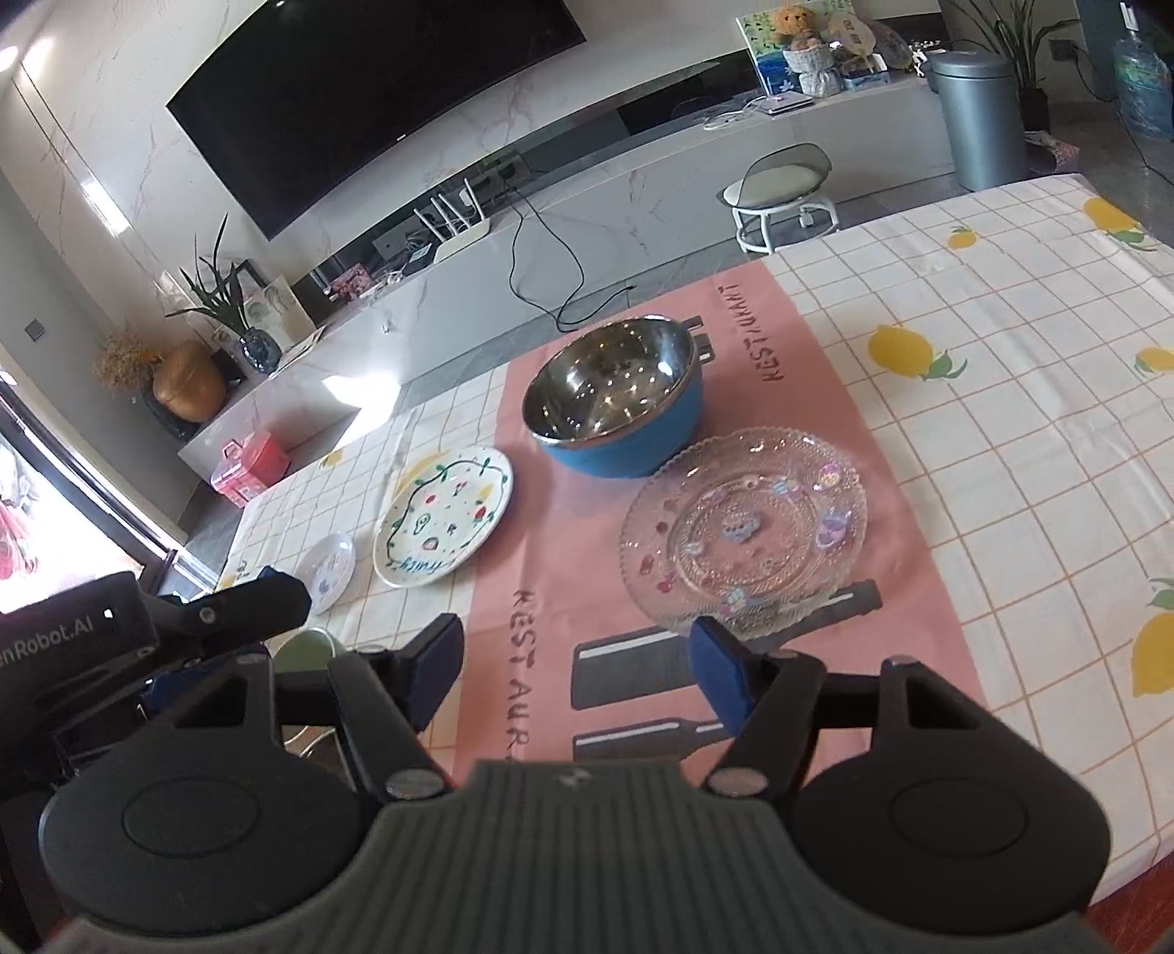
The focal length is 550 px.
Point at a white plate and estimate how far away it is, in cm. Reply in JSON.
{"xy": [438, 521], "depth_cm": 44.9}
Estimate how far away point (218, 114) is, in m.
1.121
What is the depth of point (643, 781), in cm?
5.6
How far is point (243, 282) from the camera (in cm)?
165.1
